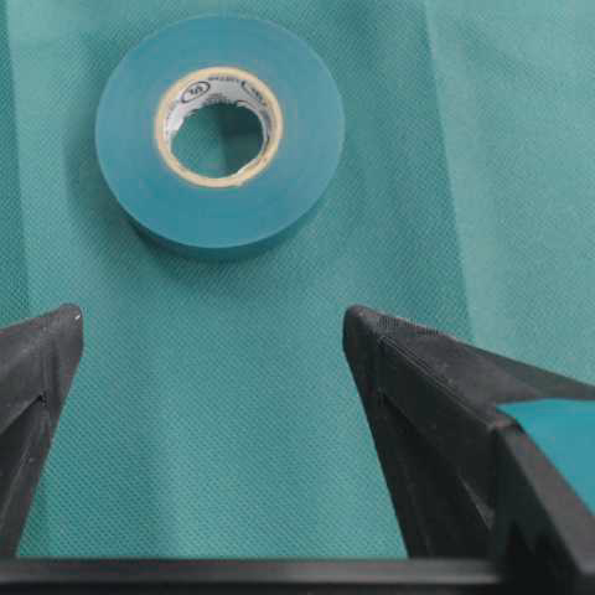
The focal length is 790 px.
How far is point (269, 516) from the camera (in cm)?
22.2
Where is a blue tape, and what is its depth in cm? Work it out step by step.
Position in the image: (202, 222)
Endpoints: (96, 137), (342, 137)
Size in the image = 342 - 96 = 246 px
Actual size: about 7.1 cm
Depth = focal length * actual size / size in the image = 790 * 7.1 / 246 = 22.8 cm
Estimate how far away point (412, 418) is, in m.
0.127
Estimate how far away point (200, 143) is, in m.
0.248
